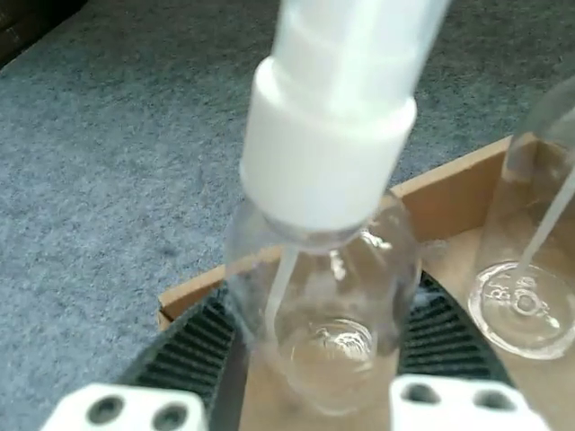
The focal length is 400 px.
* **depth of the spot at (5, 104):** 31.7 centimeters.
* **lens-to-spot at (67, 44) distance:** 35.4 centimeters.
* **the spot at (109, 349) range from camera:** 17.7 centimeters.
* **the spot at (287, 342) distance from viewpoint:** 10.8 centimeters.
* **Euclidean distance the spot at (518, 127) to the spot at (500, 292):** 9.5 centimeters.
